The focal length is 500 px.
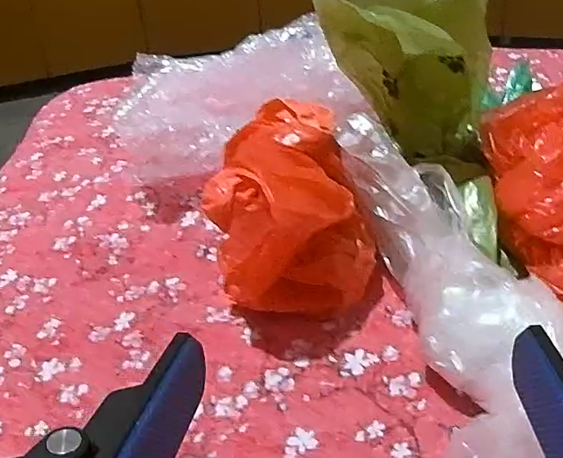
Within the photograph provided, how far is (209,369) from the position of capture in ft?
0.625

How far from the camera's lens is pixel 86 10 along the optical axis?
141.2 cm

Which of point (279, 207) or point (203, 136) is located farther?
point (203, 136)

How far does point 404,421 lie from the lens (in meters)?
0.164

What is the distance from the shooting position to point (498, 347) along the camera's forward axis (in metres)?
0.143

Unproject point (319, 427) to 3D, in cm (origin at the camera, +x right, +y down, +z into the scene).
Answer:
(1.2, 7.0, 16.7)

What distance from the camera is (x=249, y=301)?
7.78 inches

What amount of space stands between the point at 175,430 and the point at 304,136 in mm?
130

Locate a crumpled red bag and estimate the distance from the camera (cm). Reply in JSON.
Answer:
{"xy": [288, 230], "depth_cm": 16.6}

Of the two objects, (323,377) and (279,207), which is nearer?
(279,207)

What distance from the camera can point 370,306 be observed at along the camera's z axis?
0.205m

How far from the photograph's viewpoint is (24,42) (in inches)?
57.78

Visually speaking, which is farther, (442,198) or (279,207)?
(442,198)

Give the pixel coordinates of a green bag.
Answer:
(411,66)

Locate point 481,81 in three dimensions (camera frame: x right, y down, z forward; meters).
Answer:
(0.088, -0.066, 0.205)

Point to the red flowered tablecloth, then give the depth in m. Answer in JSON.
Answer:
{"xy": [51, 295], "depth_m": 0.228}

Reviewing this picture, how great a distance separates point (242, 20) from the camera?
57.75 inches

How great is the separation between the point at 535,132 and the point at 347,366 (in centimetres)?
12.5

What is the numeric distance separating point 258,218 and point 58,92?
1695 mm

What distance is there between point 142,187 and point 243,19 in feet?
4.371

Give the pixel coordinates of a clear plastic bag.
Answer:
(484, 328)
